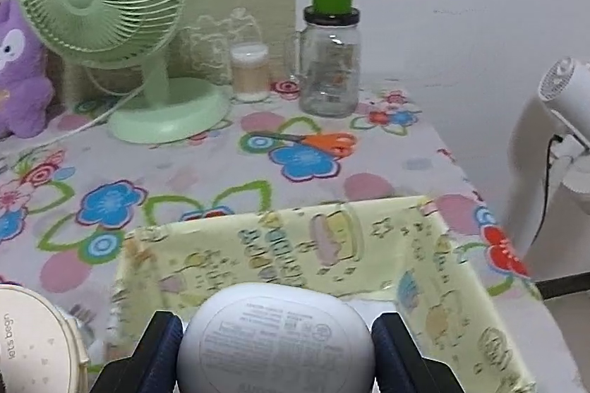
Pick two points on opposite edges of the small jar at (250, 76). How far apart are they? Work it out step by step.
Physical span ≈ 8.5 cm
Edges: (249, 42), (251, 101)
Apparent span = √((251 − 249)² + (101 − 42)²) = 59 px
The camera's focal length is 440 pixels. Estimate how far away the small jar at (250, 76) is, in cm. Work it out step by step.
Depth = focal length × physical span ÷ apparent span = 440 × 8.5 ÷ 59 = 63.4 cm
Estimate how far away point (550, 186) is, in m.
0.655
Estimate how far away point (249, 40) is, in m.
0.632
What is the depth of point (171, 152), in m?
0.512
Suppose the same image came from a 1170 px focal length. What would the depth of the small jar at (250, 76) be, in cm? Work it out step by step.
Depth = focal length × physical span ÷ apparent span = 1170 × 8.5 ÷ 59 = 168.6 cm
